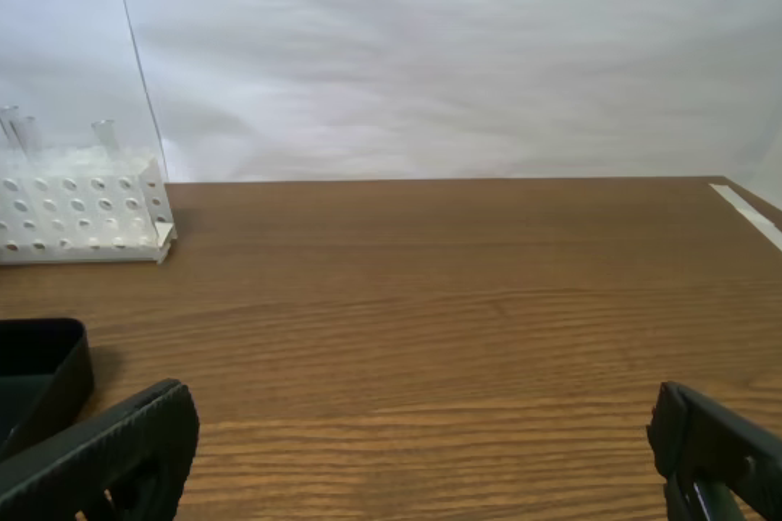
Advance the TCP 20cm along its approach direction: would it remain short of the black tray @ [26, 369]? Answer: No
Would you say the black tray is left or right of the gripper? Answer: left
